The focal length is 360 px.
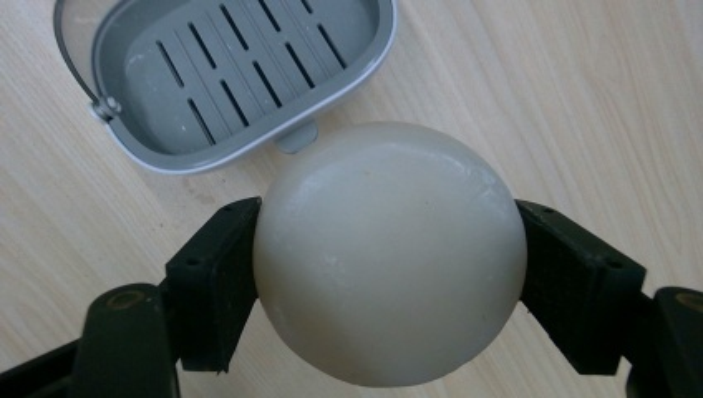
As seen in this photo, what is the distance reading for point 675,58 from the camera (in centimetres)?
22.3

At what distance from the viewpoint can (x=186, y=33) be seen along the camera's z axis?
16.1 centimetres

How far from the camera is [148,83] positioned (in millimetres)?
160

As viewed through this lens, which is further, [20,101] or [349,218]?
[20,101]

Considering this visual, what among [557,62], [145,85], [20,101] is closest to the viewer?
[145,85]

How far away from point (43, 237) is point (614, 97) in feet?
1.123

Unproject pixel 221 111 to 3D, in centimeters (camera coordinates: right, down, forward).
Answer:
(-5.7, -3.8, 15.9)

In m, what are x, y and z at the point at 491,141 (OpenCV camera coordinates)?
(0.085, -0.034, 0.217)

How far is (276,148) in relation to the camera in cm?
20.1

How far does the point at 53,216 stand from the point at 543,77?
0.288 metres

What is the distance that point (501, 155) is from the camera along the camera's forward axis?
22.0 cm

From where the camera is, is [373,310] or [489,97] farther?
[489,97]

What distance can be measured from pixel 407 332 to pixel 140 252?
0.587 ft

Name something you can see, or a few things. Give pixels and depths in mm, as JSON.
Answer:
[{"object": "dish", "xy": [241, 68], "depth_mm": 161}, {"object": "round off-white soap bar", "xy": [390, 218], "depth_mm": 77}]

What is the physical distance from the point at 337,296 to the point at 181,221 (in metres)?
0.153

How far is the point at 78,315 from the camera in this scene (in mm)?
204

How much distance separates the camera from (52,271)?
198 mm

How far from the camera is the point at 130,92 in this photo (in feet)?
0.521
